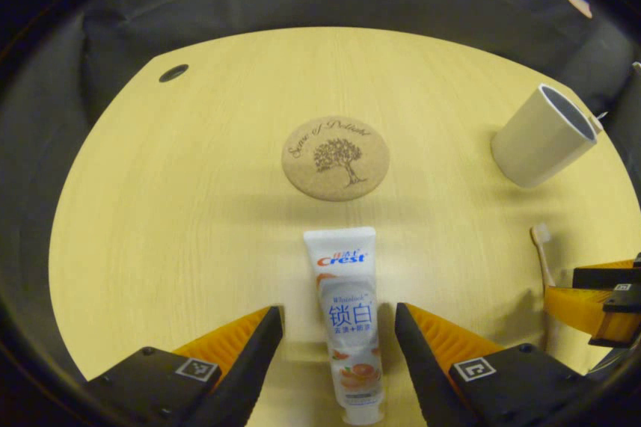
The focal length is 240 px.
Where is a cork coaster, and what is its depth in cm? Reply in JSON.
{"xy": [334, 149], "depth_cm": 21.2}
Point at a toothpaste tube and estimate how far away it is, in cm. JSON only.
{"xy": [341, 248], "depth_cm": 16.5}
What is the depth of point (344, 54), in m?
0.298
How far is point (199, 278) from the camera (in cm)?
15.7
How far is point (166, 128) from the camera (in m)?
0.219
